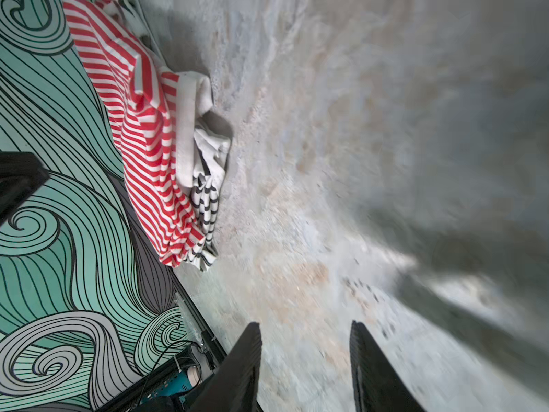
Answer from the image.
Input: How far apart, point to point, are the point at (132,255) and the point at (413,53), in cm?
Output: 61.5 centimetres
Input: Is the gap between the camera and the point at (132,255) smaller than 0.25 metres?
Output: no
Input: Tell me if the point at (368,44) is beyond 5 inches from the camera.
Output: no
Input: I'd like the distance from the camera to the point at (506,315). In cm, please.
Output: 6.6 centimetres
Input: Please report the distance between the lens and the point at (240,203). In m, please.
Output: 0.192 metres
